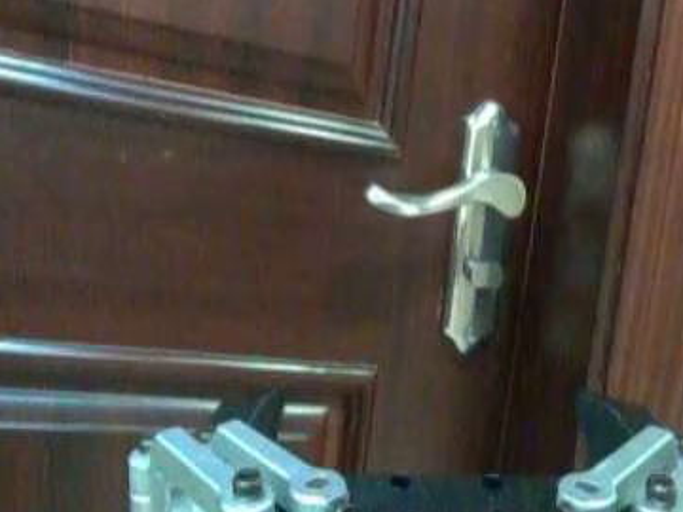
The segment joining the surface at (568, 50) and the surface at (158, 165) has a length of 30.1 centimetres.
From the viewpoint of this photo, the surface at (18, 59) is 39.2 centimetres away.
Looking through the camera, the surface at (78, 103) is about 40.3 centimetres away.
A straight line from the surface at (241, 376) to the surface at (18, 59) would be 20.9 centimetres long.
